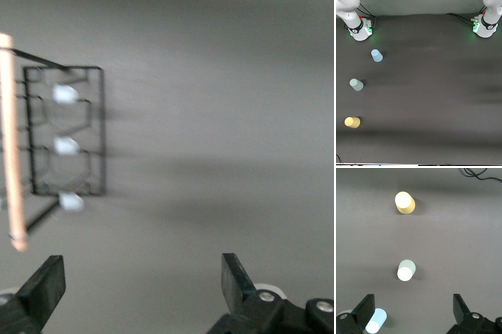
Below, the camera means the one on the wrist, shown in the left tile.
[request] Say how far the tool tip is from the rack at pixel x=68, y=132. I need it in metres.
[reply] 0.370m.
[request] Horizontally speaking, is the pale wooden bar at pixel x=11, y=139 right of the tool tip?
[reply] Nope.
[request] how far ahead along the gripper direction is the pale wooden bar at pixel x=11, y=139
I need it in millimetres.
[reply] 134mm.
